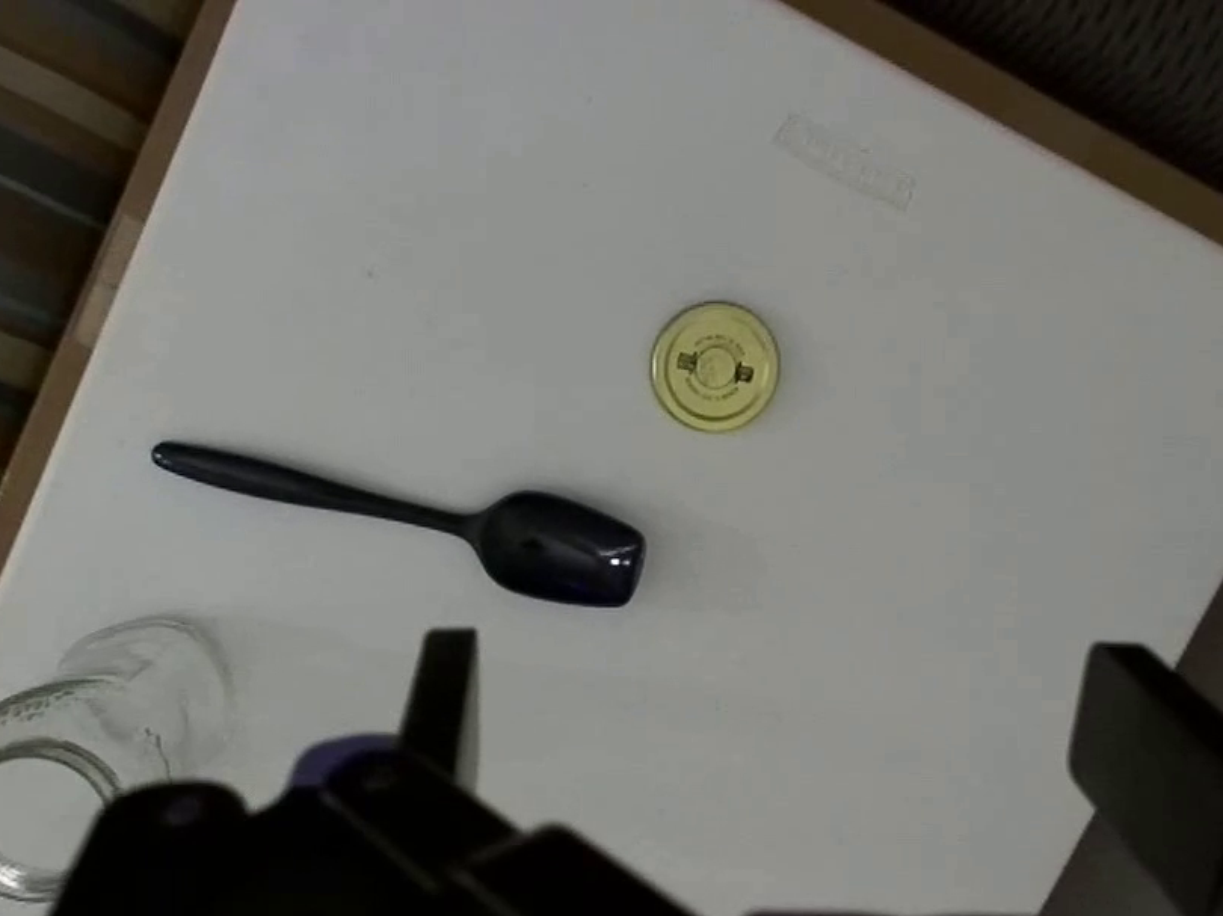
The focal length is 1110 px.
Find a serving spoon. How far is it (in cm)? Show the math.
Pixel: (524, 539)
Edge pixels: (178, 442), (640, 574)
Size in pixels = √((640 − 178)² + (574 − 442)²) = 480 px
True size ≈ 24.2 cm
Distance from the camera = focal length × true size ÷ size in pixels = 1110 × 24.2 ÷ 480 = 56.0 cm
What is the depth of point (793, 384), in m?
0.582
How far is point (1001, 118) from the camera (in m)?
0.589
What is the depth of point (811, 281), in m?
0.574
